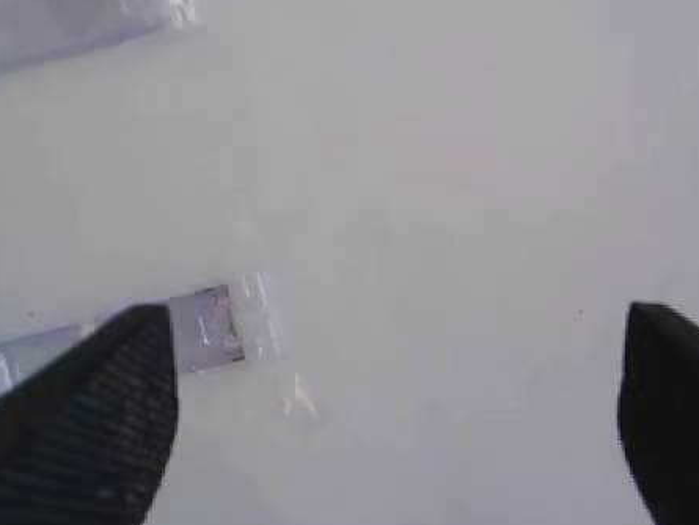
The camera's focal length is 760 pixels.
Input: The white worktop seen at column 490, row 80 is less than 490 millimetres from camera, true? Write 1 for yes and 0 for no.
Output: 1
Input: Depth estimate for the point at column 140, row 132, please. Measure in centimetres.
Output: 33.8 centimetres
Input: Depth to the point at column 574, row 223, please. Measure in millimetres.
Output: 332 millimetres
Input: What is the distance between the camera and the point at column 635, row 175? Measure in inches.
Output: 12.9 inches
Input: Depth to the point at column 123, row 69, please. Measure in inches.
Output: 13.2 inches
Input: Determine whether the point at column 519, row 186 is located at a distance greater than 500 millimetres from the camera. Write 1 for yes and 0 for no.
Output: 0
